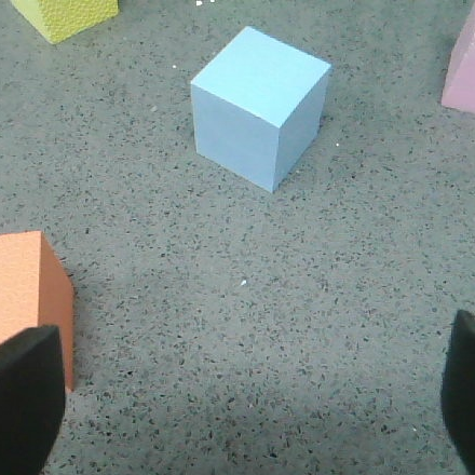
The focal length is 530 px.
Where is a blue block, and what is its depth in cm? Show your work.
Pixel: (258, 94)
Edge pixels: (222, 166), (287, 45)
Span in the image = sqrt((287 - 222)^2 + (166 - 45)^2) = 137 px
Actual span ≈ 8.3 cm
Distance from the camera = focal length * actual span / span in the image = 530 * 8.3 / 137 = 32.1 cm
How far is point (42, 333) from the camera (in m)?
0.093
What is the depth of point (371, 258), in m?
0.313
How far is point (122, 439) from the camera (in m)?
0.256
